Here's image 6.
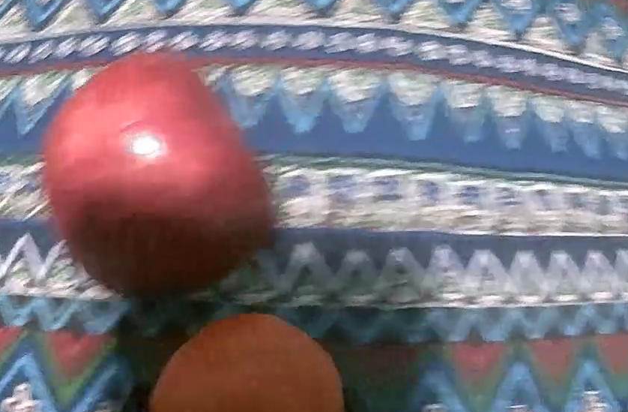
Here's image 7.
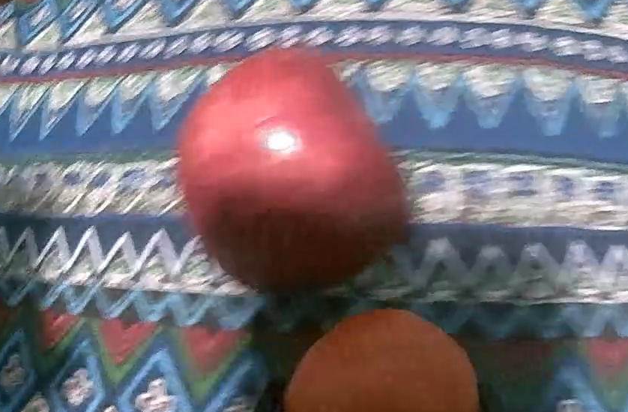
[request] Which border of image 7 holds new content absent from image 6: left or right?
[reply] left
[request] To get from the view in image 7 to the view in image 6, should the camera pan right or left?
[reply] right
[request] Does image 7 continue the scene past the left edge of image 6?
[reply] yes
